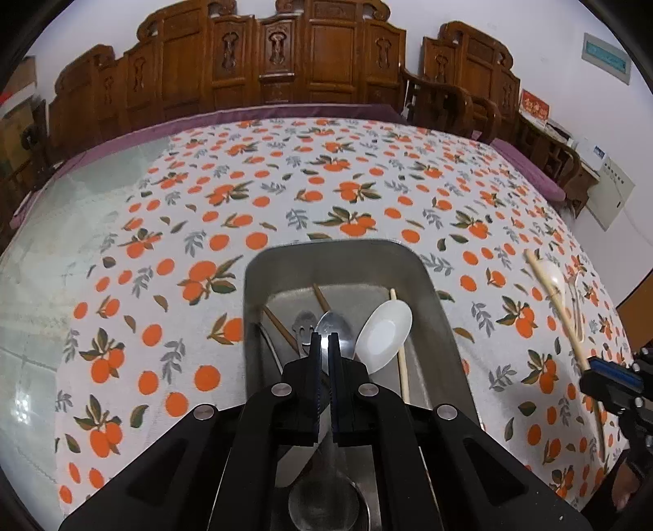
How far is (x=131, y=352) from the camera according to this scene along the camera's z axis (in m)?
0.159

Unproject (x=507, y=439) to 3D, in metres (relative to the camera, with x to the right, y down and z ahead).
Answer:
(0.151, 0.135, 0.134)

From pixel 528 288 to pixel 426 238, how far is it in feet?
0.492

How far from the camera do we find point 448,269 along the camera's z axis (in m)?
0.238

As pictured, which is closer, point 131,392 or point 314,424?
point 314,424

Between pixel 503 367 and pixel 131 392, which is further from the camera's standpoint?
pixel 503 367

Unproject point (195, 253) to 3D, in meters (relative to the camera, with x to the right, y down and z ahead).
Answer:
(-0.131, -0.025, 0.227)

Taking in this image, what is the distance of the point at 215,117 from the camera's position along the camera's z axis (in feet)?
2.603

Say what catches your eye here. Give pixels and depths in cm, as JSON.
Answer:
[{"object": "worktop", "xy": [171, 228], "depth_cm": 24.6}, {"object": "steel tray", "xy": [432, 294], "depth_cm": 15.7}, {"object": "metal spoon", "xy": [326, 481], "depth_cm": 12.0}]

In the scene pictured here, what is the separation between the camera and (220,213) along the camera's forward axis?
0.865ft

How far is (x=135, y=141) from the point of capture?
702 mm

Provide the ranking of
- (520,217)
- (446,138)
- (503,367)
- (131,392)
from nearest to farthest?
(131,392) < (503,367) < (520,217) < (446,138)

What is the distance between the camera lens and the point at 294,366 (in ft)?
0.305

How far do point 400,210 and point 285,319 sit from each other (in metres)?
0.194

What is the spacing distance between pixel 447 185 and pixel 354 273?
266 millimetres

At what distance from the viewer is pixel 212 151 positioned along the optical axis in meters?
0.365

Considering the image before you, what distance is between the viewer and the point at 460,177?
0.373 m

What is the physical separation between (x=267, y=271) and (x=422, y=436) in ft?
0.470
